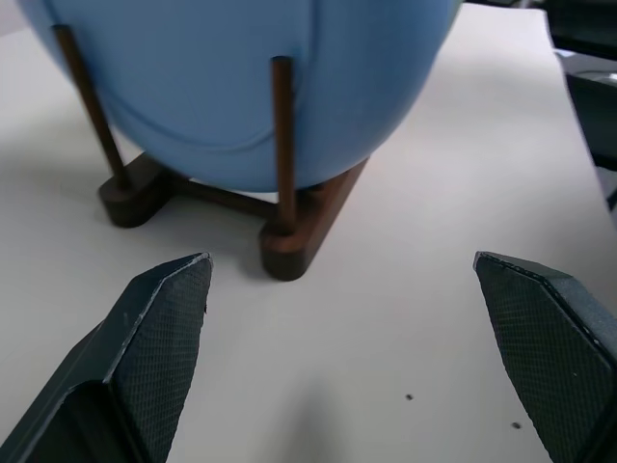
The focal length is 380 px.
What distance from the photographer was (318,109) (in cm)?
13.7

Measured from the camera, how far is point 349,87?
0.426 feet

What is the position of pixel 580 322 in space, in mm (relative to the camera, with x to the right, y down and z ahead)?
(46, 15, 63)

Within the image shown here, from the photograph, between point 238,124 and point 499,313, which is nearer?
point 499,313

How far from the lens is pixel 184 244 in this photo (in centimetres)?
19.8

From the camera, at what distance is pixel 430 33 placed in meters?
0.121

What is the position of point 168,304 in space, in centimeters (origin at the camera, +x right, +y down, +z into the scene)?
(-2.7, 1.4, 7.4)

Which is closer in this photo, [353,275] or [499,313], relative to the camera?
[499,313]

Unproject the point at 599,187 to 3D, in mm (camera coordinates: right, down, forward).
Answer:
(192, -30, 246)

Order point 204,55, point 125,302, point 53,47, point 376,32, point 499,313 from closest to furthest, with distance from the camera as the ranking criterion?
point 125,302 → point 499,313 → point 376,32 → point 204,55 → point 53,47

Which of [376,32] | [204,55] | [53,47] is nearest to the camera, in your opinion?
[376,32]

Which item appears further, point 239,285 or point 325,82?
point 239,285

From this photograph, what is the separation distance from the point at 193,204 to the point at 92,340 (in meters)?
0.165

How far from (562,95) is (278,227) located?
0.336 metres

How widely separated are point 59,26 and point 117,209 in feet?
0.285

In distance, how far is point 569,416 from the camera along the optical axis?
66 mm

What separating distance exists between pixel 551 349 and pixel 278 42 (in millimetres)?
115

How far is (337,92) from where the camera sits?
132 millimetres

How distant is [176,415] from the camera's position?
7.7cm

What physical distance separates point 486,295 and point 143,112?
158mm

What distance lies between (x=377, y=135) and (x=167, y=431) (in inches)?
4.83

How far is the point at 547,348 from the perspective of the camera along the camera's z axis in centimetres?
7.2

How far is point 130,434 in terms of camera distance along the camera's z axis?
0.060 meters
